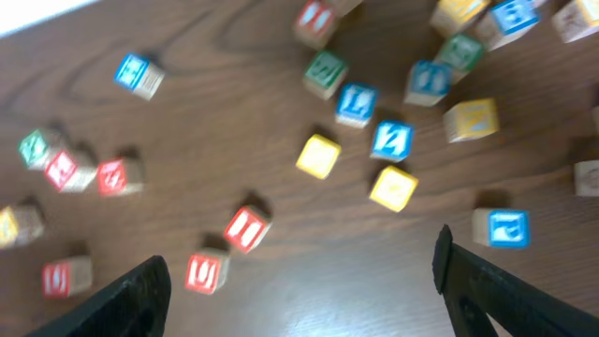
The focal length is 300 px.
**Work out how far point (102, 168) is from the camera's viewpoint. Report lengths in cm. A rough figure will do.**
Maybe 31 cm.

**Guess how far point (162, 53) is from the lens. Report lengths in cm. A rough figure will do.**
It's 34 cm away.

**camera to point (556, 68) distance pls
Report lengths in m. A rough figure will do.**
0.29 m.

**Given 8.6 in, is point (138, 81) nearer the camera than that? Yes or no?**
No.

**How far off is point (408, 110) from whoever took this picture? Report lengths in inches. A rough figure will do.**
12 in, roughly.

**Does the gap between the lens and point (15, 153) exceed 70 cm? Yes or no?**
No.

